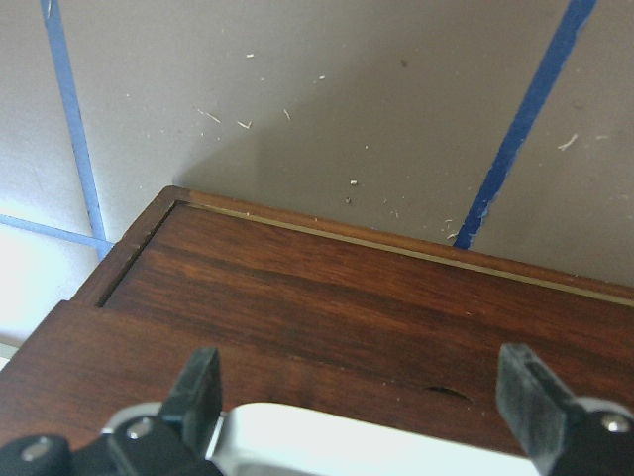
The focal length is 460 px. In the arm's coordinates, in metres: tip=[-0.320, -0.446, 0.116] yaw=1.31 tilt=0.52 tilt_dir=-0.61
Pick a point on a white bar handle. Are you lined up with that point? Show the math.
White bar handle: at (328, 436)
Going straight down, the gripper lands at: (391, 167)
Gap right in the image ≈ -0.010 m
Gap up in the image ≈ -0.042 m
Image right, in the arm's axes = (cos(yaw), sin(yaw)) = (cos(1.31), sin(1.31)) = (0.258, 0.966)
Image up, in the arm's axes = (-sin(yaw), cos(yaw)) = (-0.966, 0.258)
Move = gap right × image right + gap up × image up = -0.010 × (0.258, 0.966) + (-0.042) × (-0.966, 0.258) = (0.038, -0.020) m
New position = tip + move = (-0.320, -0.446) + (0.038, -0.020) = (-0.282, -0.466) m
Length of the move = √(0.038² + (-0.020)²) = 0.043 m
Lined up (within 0.02 m)? 0.043 ≥ 0.02, so no
